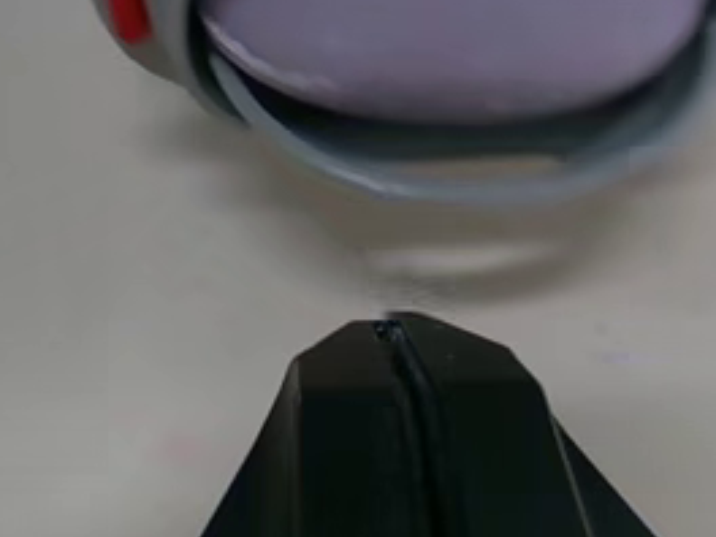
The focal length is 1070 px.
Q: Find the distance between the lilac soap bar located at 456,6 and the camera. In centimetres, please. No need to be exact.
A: The lilac soap bar located at 456,6 sits about 10 centimeters away.
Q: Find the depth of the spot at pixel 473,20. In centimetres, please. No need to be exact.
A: Estimated at 10 centimeters.
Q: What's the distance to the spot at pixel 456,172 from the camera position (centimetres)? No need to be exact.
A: Looks like 11 centimeters.
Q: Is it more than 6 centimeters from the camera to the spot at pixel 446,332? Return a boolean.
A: True
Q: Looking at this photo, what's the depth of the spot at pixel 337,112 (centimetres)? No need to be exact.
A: Approximately 11 centimeters.
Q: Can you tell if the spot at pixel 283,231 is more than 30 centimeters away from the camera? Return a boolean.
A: False
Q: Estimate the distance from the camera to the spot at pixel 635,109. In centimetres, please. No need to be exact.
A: It's 11 centimeters away.
